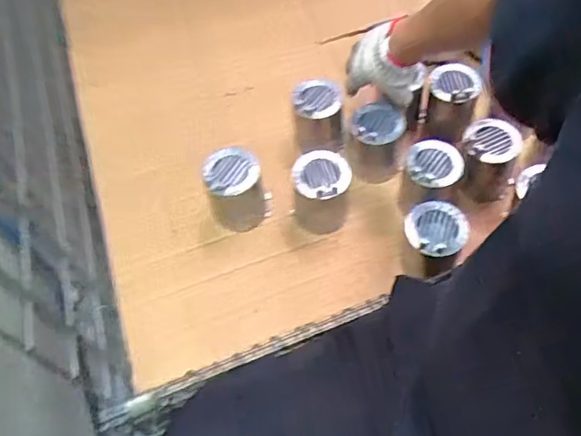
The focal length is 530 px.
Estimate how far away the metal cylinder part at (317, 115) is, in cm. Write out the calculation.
Edge pixels: (316, 79), (315, 149)
Actual size ≈ 12.4 cm
Apparent size = √((316 - 315)² + (149 - 79)²) = 70 px
Distance = focal length · actual size / apparent size = 530 · 12.4 / 70 = 93.9 cm
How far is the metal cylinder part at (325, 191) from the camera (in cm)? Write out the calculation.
Edge pixels: (321, 149), (321, 234)
Actual size ≈ 13.5 cm
Apparent size = 234 - 149 = 85 px
Distance = focal length · actual size / apparent size = 530 · 13.5 / 85 = 84.2 cm
